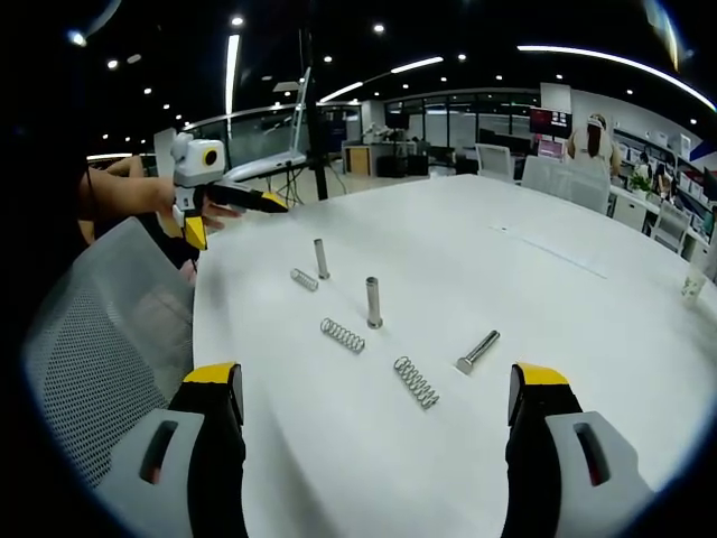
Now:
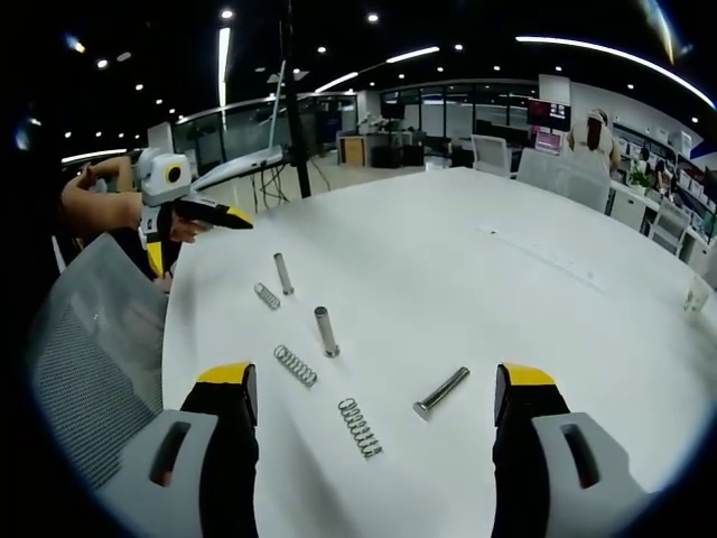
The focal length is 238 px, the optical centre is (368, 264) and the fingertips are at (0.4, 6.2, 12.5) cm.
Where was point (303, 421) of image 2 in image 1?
[351, 385]
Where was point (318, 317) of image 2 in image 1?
[369, 286]
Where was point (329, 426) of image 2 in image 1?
[379, 388]
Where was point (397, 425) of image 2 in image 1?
[444, 380]
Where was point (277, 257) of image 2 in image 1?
[317, 242]
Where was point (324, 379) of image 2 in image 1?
[370, 347]
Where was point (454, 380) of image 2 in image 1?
[487, 340]
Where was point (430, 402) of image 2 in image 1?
[471, 358]
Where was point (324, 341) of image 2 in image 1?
[370, 311]
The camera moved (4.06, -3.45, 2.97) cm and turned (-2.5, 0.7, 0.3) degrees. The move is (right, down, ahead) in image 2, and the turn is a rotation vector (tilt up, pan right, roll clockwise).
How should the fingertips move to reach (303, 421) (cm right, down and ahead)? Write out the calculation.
Match in image 1: (351, 385)
Lens distortion: too large to triangulate
Estimated depth ≈ 15.9 cm
Right of the camera ≈ -5.4 cm
Down from the camera ≈ 13.0 cm
Offset = (right, down, depth) - fingertips = (-5.4, 13.0, 15.9) - (0.4, 6.2, 12.5) = (-5.8, 6.8, 3.4) cm
Between the fingers? no
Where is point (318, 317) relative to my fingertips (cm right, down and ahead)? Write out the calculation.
Match in image 1: (369, 286)
Lens distortion: small
With the camera's turn undone = (369, 286) rotated by (2.5, -0.7, -0.3) degrees = (366, 276)
Disparity in x = 366 - 318 = 48 px
Pixels from centre = 366 - 368 = -2 px
Depth = (focal length * move right - pixels from centre * move ahead) / disparity = (238 * 4.06 - (-2) * 2.97) / 48 = (966.28 - (-5.94)) / 48 = 972.22 / 48 = 20.3 cm
Right of the camera ≈ -4.4 cm
Down from the camera ≈ 4.7 cm
Offset = (right, down, depth) - fingertips = (-4.4, 4.7, 20.3) - (0.4, 6.2, 12.5) = (-4.8, -1.5, 7.8) cm
Between the fingers? no
